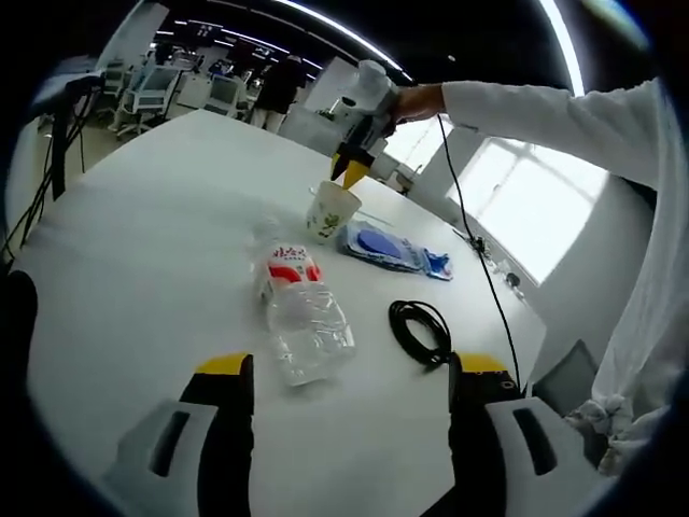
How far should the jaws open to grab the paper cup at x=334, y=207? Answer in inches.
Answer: Looks like 2.3 inches.
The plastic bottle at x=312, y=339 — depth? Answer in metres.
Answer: Looks like 0.162 metres.
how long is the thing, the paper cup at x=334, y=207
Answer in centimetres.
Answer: Somewhere around 8.4 centimetres.
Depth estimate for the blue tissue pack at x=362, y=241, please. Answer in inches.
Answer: About 16.2 inches.
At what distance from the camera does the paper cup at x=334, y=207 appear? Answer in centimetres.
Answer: The depth is 31.1 centimetres.
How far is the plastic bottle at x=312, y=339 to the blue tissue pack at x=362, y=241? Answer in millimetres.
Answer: 271 millimetres or so.
